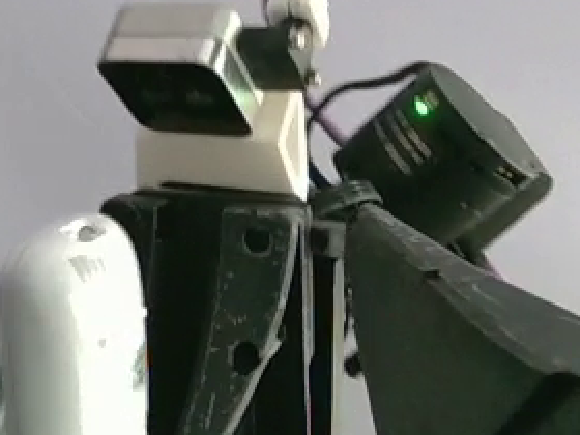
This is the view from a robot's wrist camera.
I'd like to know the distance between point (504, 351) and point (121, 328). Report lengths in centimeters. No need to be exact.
~12cm
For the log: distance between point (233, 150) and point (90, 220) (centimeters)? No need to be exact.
~8cm
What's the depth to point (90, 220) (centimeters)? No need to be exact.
~19cm
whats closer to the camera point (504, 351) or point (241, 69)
point (504, 351)
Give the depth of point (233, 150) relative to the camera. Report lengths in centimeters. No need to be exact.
~26cm
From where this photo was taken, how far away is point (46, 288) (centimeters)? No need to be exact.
~17cm
